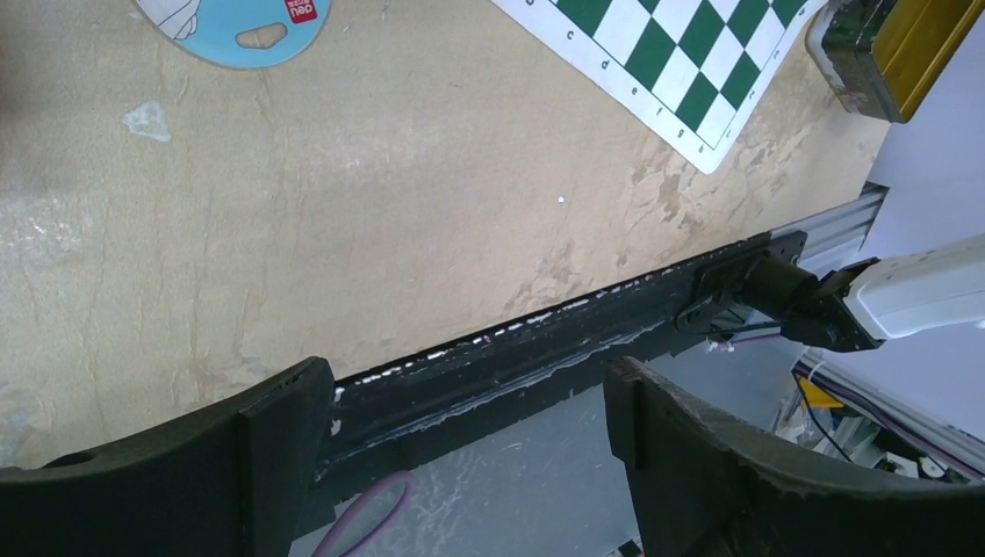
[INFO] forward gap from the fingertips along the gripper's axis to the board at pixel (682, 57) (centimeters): 29
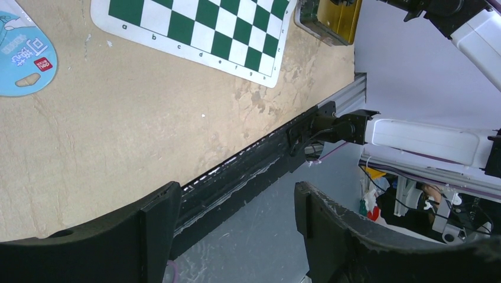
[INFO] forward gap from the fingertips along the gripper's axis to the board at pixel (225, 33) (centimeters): 33
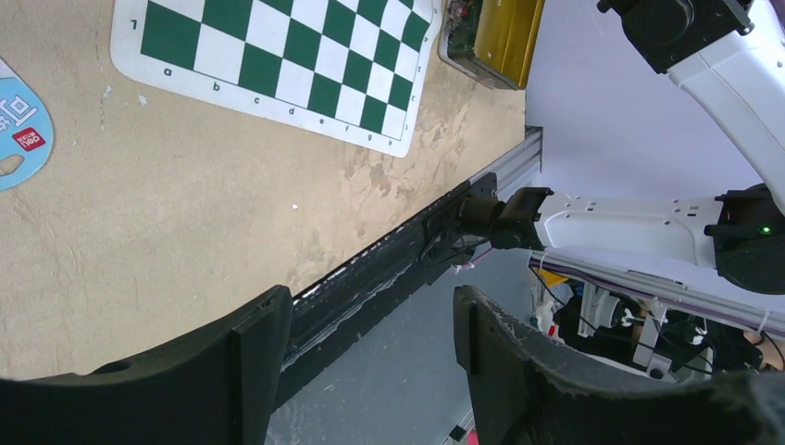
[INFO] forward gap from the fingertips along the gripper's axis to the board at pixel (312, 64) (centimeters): 30
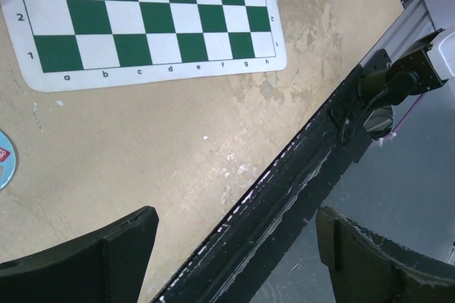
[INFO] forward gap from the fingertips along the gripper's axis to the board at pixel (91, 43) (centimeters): 23
